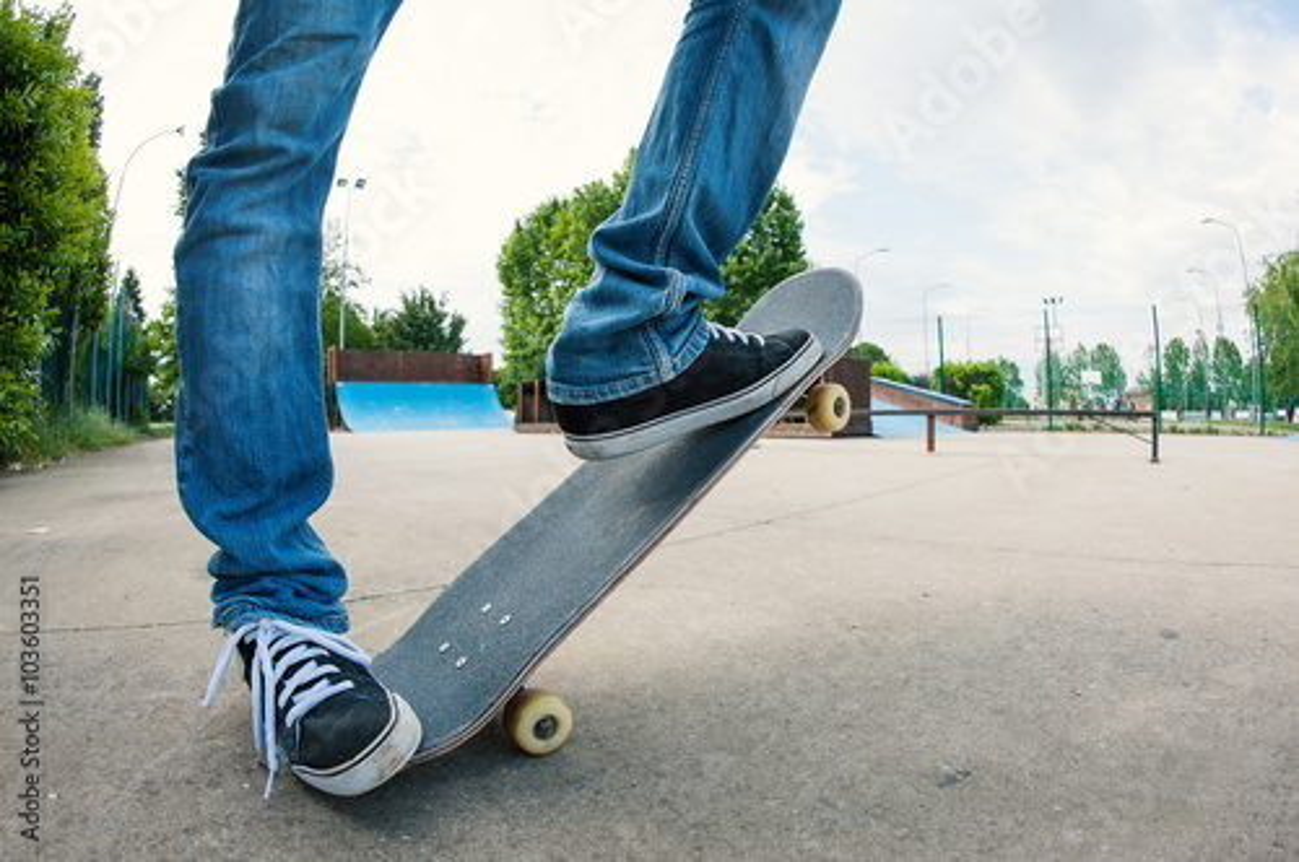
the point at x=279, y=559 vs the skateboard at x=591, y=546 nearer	The point at x=279, y=559.
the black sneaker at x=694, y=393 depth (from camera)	100.5 cm.
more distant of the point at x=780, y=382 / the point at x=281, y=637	The point at x=780, y=382.
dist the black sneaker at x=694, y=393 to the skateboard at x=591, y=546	20.5 cm.
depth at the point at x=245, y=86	84.8 cm.
